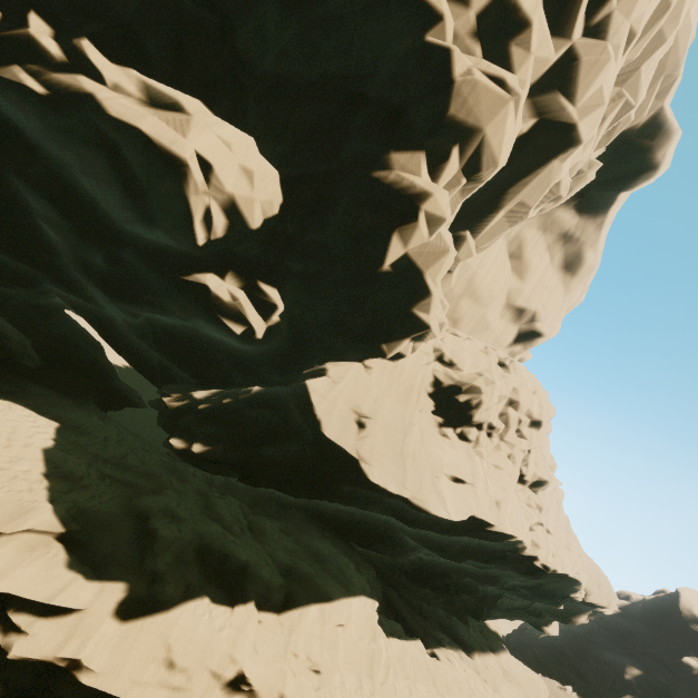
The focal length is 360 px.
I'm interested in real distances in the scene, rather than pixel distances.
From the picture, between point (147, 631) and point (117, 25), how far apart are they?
16331 mm

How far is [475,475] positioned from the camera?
12725mm

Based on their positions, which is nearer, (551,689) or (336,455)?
(336,455)

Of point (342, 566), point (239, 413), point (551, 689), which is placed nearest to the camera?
point (239, 413)

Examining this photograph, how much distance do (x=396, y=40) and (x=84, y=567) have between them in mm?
17222

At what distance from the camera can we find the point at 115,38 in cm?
994

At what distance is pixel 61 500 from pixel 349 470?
791 cm

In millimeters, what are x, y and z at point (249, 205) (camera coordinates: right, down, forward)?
(-2940, -4269, 10608)

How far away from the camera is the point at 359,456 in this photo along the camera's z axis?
9.92 meters

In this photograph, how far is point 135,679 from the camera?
808 cm

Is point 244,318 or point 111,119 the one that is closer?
point 111,119

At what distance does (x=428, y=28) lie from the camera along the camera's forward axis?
10773 millimetres

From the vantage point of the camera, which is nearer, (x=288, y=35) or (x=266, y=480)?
(x=266, y=480)

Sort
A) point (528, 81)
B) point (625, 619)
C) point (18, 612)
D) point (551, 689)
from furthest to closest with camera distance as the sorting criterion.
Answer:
point (625, 619), point (551, 689), point (528, 81), point (18, 612)

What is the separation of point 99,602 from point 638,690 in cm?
6438

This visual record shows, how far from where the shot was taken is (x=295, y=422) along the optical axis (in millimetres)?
11824

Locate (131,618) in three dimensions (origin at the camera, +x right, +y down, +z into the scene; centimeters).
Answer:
(-523, 651, 857)

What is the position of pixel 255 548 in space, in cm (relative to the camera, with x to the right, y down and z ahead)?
(-345, 738, 1315)

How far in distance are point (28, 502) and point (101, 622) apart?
11.2 feet

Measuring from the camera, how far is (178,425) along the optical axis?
11552 millimetres

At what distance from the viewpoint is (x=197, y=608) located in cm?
969

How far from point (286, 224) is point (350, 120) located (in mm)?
3813

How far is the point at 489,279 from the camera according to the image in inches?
880
